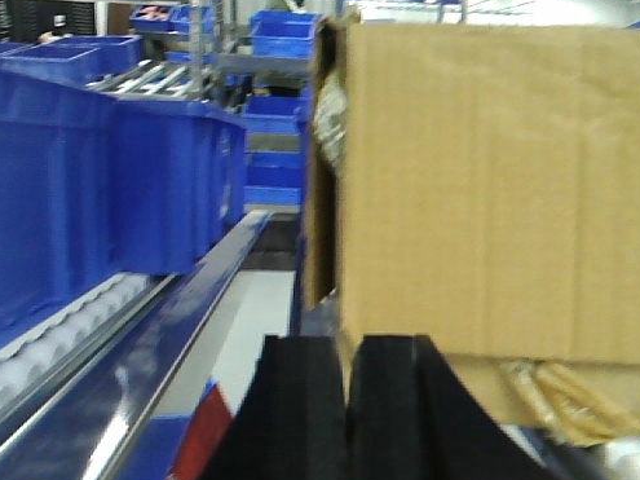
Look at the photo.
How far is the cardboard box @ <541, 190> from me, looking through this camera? 29.9 centimetres
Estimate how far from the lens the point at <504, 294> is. 30.6 centimetres
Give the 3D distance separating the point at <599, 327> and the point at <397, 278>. 9.7 centimetres
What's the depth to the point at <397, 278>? 30.9 centimetres
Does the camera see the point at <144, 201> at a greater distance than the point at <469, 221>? Yes
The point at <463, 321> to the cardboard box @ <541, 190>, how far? 7.2 centimetres
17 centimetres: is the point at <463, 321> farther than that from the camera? Yes
